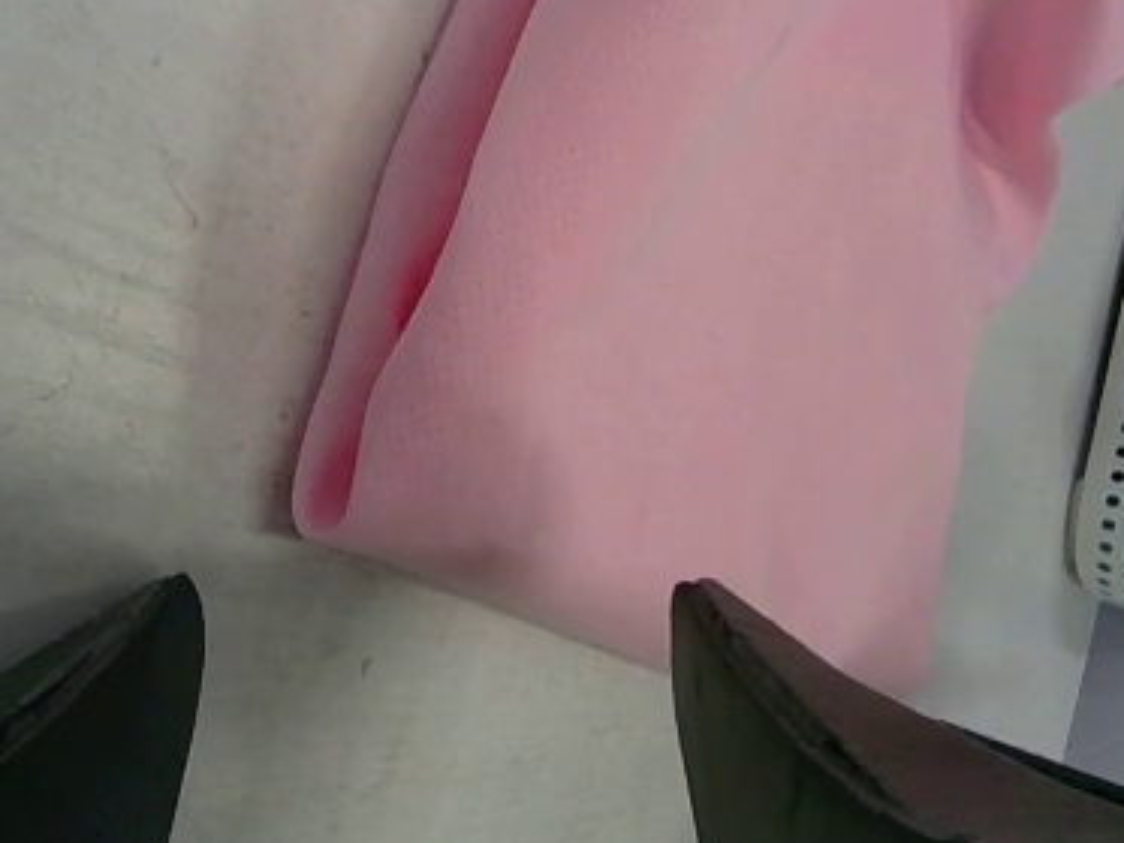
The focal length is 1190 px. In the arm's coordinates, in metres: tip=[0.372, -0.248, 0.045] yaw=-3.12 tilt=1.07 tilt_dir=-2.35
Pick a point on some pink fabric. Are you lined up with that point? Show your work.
Pink fabric: at (712, 203)
Spot straight below the gripper: (280, 557)
Gap right in the picture ≈ 0.066 m
Gap up in the picture ≈ 0.049 m
Picture right, in the arm's axes = (cos(yaw), sin(yaw)) = (cos(-3.12), sin(-3.12)) = (-1.000, -0.022)
Picture up, in the arm's axes = (-sin(yaw), cos(yaw)) = (0.022, -1.000)
Move = gap right × picture right + gap up × picture up = 0.066 × (-1.000, -0.022) + 0.049 × (0.022, -1.000) = (-0.065, -0.050) m
Goal = tip + move = (0.372, -0.248) + (-0.065, -0.050) = (0.307, -0.298) m
Length of the move = √((-0.065)² + (-0.050)²) = 0.082 m
Lined up (within 0.02 m)? 0.082 ≥ 0.02, so no
